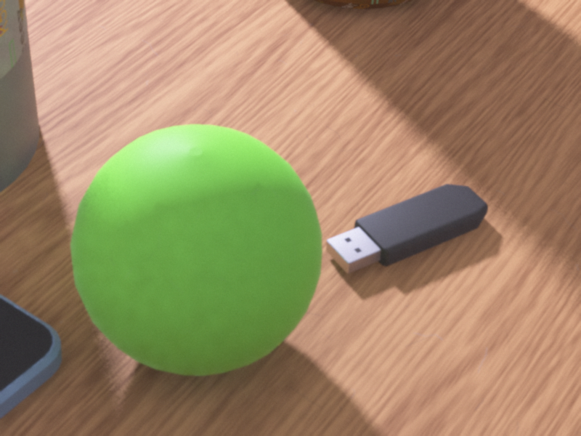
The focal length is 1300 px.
A string stretched from the plug located at (409,227) to the ball located at (197,250) would measure 10.1 cm.
A string stretched from the spot at pixel (38,51) to the spot at pixel (342,337) would measure 17.5 cm.
A string stretched from the spot at pixel (504,351) to the spot at pixel (196,107) would measure 14.5 cm.
